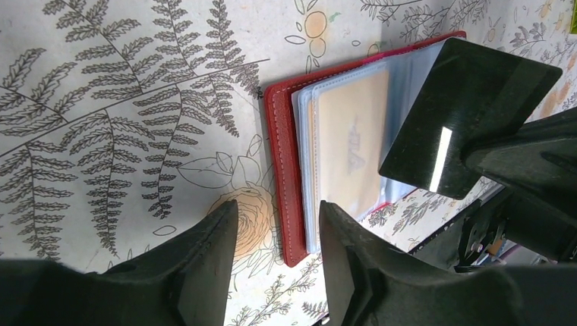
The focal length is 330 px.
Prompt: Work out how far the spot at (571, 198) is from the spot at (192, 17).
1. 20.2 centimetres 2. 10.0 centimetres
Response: 1

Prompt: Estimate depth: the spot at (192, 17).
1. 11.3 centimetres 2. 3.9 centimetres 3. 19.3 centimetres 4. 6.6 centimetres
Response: 1

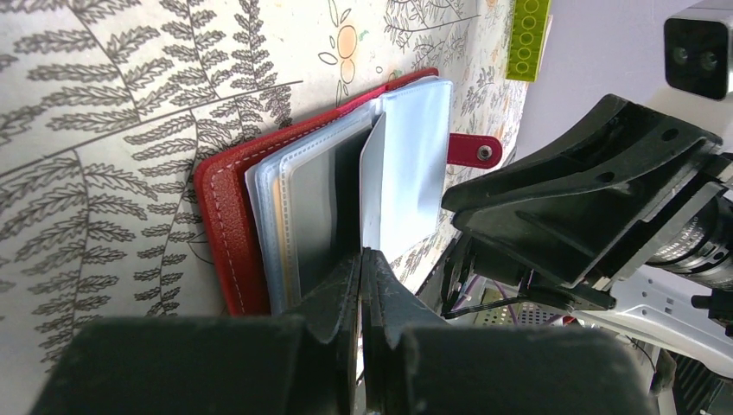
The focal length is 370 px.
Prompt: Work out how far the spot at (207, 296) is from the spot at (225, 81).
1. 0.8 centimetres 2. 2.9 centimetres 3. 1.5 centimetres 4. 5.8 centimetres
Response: 4

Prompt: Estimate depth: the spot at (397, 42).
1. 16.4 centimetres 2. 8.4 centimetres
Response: 1

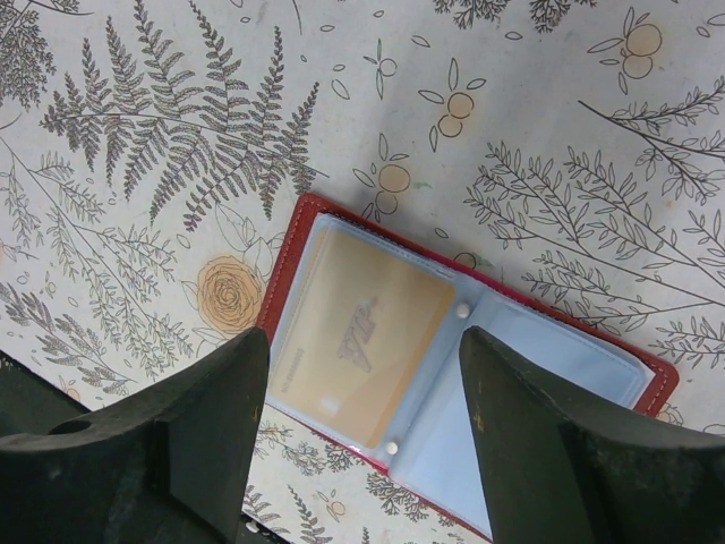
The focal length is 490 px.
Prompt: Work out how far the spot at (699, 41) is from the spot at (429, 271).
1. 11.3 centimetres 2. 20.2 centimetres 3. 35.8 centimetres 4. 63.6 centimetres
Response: 1

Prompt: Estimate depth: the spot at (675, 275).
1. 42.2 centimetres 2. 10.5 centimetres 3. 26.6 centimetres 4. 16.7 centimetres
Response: 4

